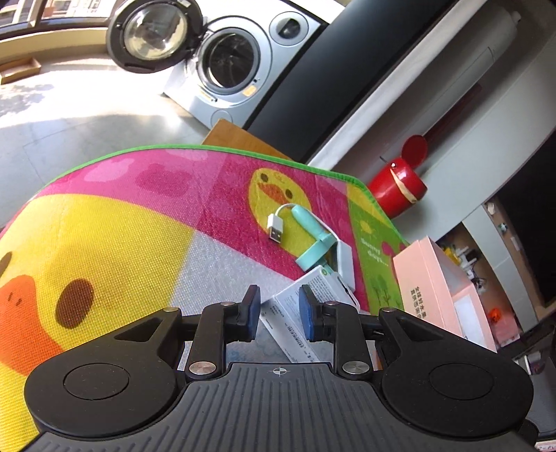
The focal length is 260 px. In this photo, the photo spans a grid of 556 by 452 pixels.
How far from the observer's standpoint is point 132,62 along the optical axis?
0.972 meters

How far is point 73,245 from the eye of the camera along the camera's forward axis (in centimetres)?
12.9

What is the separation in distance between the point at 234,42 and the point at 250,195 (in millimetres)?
1277

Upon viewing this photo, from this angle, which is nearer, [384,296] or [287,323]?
[287,323]

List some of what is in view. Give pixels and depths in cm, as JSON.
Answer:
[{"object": "red round container", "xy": [399, 187], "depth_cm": 115.6}, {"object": "washing machine", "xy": [236, 70], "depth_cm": 117.7}]

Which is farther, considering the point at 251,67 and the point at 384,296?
the point at 251,67

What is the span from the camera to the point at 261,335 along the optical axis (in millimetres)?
151

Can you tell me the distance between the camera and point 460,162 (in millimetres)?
1342

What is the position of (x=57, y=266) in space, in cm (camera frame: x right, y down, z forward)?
(-13.5, 2.2, 11.4)

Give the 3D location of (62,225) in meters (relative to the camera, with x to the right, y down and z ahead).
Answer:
(-0.153, -0.003, 0.136)

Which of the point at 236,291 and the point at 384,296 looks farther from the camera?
the point at 384,296

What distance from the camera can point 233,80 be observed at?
1.208m

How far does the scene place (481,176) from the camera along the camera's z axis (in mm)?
1311

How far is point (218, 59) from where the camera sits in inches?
46.36

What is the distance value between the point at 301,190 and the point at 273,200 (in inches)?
2.62

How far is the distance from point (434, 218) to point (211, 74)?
168.5cm

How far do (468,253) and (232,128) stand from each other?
2.332 m

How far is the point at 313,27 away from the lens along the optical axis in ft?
2.962
